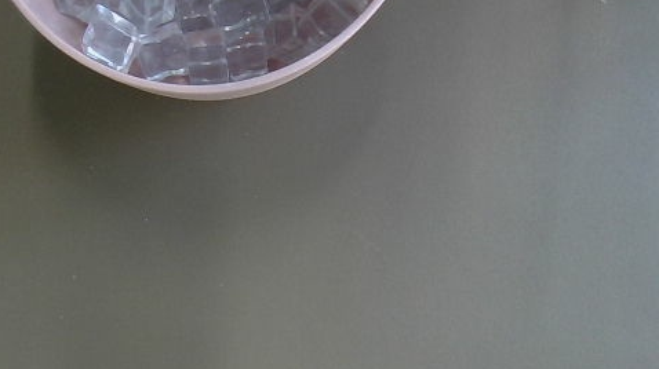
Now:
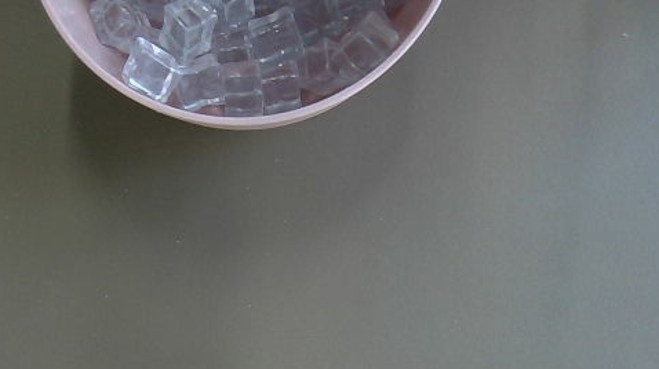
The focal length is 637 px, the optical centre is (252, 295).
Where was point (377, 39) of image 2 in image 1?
[345, 4]
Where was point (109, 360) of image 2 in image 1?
[78, 343]
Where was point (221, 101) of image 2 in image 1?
[185, 71]
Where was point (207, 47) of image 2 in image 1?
[170, 15]
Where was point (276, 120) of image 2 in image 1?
[241, 87]
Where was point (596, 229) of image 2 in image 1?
[574, 200]
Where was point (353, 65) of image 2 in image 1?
[321, 32]
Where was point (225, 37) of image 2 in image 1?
[189, 5]
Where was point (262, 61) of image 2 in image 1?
[227, 29]
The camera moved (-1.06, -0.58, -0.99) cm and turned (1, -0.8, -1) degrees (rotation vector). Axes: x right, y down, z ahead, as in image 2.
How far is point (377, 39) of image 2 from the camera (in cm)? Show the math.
In image 1: (345, 4)
Lens distortion: small
Corrected for the turn = (345, 4) rotated by (-1, 0.8, 1) degrees = (358, 18)
Shift in y = 18 - 39 = -21 px
Pixels from centre = 18 - 295 = -277 px
Depth = (focal length · move down - pixels from centre · move ahead) / shift = (637 · (-0.58) - (-277) · (-0.99)) / (-21) = (-369.46 - 274.23) / (-21) = -643.69 / (-21) = 30.7 cm
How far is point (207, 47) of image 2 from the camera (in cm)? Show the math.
In image 1: (170, 15)
Lens distortion: small
Corrected for the turn = (170, 15) rotated by (-1, 0.8, 1) degrees = (184, 27)
Shift in x = 184 - 207 = -23 px
Pixels from centre = 184 - 252 = -68 px
Depth = (focal length · move right - pixels from centre · move ahead) / shift = (637 · (-1.06) - (-68) · (-0.99)) / (-23) = (-675.22 - 67.32) / (-23) = -742.54 / (-23) = 32.3 cm
